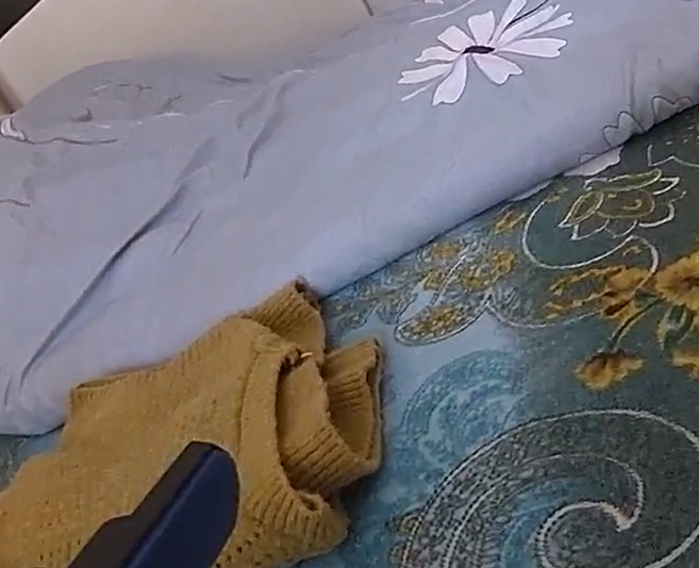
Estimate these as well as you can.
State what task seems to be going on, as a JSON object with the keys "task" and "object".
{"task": "handling or folding clothing", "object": "knit garment"}
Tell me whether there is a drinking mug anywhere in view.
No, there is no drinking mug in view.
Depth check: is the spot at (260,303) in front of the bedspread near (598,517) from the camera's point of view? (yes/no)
No.
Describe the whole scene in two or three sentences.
A mustard-yellow knit garment lies bunched or folded on a teal patterned fabric with swirls and yellow flowers. Behind it is a grey-blue cloth printed with a pale flower, with a cream surface at the top left. A dark blue and black gripper tip reaches in from the bottom edge.
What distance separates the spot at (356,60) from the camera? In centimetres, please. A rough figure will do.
83
